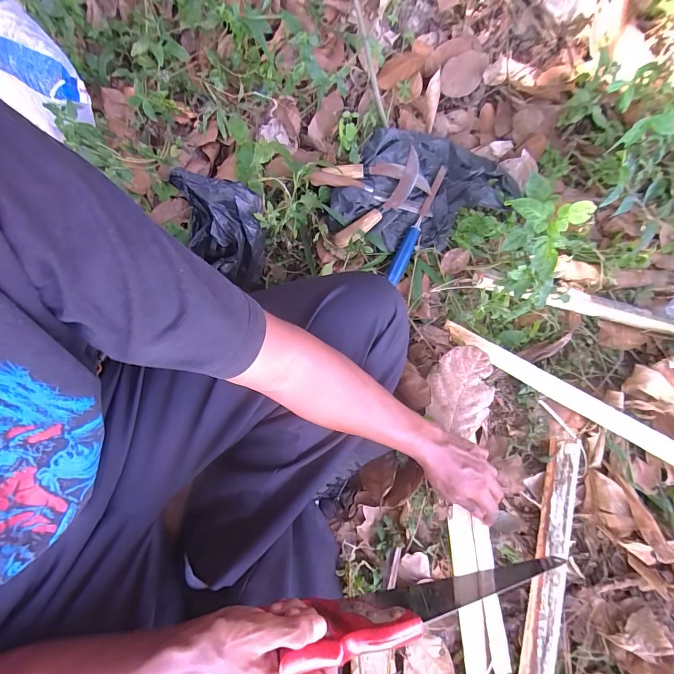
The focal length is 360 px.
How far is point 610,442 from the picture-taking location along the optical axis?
56.1 centimetres

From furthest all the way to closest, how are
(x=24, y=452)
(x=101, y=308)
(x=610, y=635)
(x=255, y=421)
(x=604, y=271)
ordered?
(x=604, y=271) → (x=610, y=635) → (x=255, y=421) → (x=24, y=452) → (x=101, y=308)

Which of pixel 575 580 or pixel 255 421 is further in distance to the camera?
pixel 575 580

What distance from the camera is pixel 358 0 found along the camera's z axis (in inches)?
23.49

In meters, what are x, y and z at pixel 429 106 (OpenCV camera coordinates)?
(0.167, -0.416, 0.645)

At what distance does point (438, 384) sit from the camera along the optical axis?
0.544 metres

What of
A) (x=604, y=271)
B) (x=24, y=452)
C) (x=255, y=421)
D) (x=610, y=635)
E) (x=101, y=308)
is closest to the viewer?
(x=101, y=308)

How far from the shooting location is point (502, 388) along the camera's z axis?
605mm

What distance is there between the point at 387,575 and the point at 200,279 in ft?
1.567

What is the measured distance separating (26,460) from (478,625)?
0.582 m

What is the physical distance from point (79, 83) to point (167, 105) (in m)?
0.156

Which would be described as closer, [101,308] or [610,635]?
[101,308]

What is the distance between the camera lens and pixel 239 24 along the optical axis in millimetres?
534

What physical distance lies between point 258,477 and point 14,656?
0.240m

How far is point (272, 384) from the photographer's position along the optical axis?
332mm

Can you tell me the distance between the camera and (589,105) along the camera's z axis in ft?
1.837

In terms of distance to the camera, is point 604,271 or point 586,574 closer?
point 586,574

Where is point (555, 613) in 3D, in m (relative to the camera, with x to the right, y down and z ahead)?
(0.297, 0.375, 0.486)

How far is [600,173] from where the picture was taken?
598mm

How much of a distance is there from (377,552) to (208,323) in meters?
0.445

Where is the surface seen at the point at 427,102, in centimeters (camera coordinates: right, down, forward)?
(16.2, -42.1, 64.2)

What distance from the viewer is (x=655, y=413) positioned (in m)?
0.547

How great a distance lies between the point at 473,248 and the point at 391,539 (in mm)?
486
